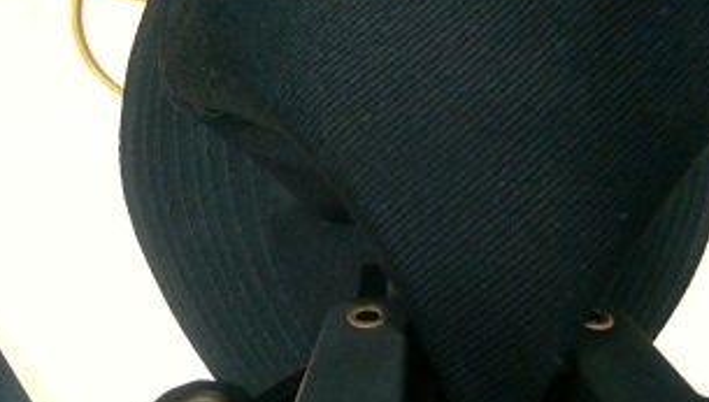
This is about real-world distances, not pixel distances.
distance from the spot at 19,191 to the spot at 145,273: 0.106 m
the spot at 15,182 to the spot at 98,5 dist: 0.142 m
the spot at 80,105 camera range: 0.383 m
depth reading for the spot at 17,133: 0.380 m
distance from camera to the spot at 15,182: 0.374 m
